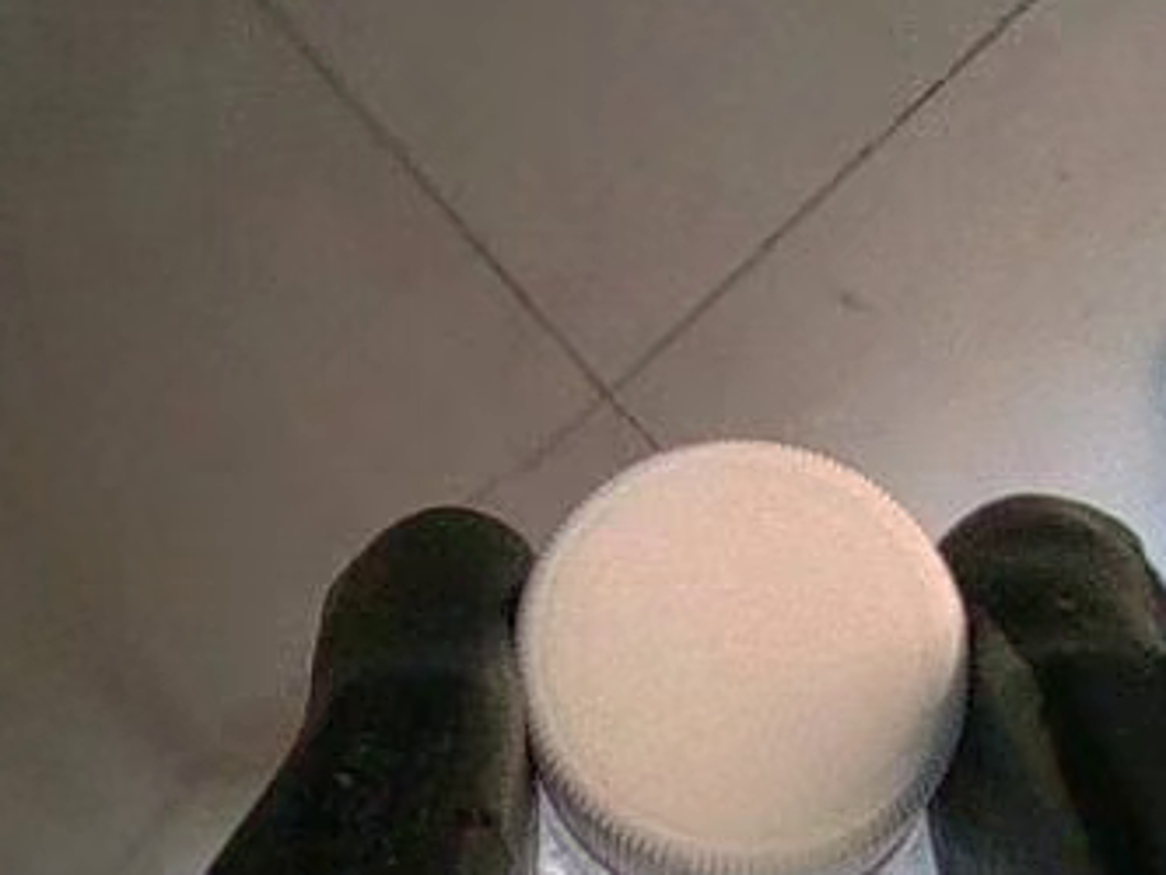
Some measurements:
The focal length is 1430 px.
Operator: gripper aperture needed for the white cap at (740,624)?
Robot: around 2.7 cm
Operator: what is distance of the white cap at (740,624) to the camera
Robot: around 8.5 cm
